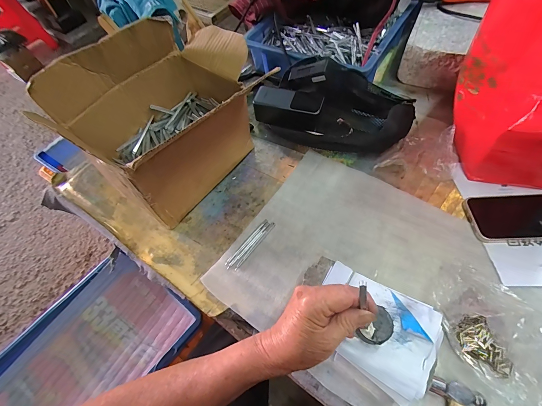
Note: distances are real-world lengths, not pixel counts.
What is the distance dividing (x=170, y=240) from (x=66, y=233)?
86.8cm

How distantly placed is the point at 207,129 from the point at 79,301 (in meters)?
0.531

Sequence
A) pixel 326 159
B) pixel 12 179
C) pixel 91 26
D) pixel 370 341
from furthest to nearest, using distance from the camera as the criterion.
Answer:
pixel 91 26, pixel 12 179, pixel 326 159, pixel 370 341

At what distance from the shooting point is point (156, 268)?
1.348 ft

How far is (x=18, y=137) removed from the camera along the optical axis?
118.1 cm

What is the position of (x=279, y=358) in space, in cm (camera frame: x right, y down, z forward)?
(0.8, 14.3, 25.3)

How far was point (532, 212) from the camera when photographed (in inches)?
15.60

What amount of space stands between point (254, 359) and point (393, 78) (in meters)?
0.593

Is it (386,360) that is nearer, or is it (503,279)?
(386,360)

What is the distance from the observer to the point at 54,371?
589 mm

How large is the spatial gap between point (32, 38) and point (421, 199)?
1709 millimetres

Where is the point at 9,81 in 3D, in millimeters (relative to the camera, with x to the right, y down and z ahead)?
(-1215, -562, 1283)

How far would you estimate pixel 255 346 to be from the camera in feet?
0.868

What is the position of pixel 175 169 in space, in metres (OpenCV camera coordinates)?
(-0.130, -0.046, 0.375)

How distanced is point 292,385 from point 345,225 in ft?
1.846

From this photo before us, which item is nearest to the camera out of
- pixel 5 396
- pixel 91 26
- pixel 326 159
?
pixel 326 159

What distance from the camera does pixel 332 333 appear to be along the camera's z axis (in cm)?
25.4

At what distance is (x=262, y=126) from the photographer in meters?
0.553

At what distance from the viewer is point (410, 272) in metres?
0.379

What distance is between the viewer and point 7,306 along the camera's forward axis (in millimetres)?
908

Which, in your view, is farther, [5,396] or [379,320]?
[5,396]

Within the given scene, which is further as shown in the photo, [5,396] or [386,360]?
[5,396]

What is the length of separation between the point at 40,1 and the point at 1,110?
567mm
